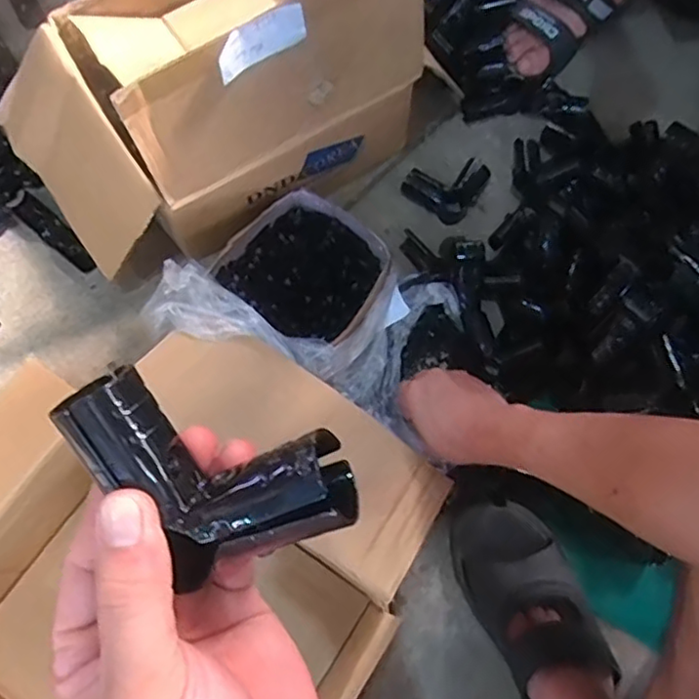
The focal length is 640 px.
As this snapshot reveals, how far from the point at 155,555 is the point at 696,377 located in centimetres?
55.1

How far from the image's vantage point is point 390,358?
0.695 m

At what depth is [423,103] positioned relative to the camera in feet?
2.735

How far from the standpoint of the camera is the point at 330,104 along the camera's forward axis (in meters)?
0.653

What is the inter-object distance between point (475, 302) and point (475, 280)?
0.024 meters

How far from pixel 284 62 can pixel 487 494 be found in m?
0.472

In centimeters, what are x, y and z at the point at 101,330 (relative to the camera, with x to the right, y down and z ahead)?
(-28.5, -2.2, 73.2)

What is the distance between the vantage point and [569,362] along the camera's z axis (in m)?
0.652

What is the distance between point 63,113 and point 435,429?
0.528 meters

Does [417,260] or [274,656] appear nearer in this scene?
[274,656]

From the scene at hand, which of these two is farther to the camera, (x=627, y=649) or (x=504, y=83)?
(x=504, y=83)

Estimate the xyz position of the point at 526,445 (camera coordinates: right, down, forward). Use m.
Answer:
(0.136, 0.074, 0.491)

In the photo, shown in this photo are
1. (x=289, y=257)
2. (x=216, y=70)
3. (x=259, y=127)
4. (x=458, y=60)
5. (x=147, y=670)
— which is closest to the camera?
(x=147, y=670)

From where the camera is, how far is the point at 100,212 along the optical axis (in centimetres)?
70.3

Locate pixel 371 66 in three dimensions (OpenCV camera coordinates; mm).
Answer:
(22, -288, 652)

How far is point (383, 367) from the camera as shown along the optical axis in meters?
0.684

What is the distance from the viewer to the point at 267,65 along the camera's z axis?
1.951 ft

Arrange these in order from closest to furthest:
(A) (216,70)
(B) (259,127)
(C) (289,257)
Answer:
(A) (216,70), (B) (259,127), (C) (289,257)

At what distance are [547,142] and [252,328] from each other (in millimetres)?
470

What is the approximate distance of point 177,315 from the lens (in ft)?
2.014

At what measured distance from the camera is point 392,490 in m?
0.570

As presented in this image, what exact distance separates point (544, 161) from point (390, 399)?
36.8 centimetres

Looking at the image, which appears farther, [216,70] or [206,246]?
[206,246]
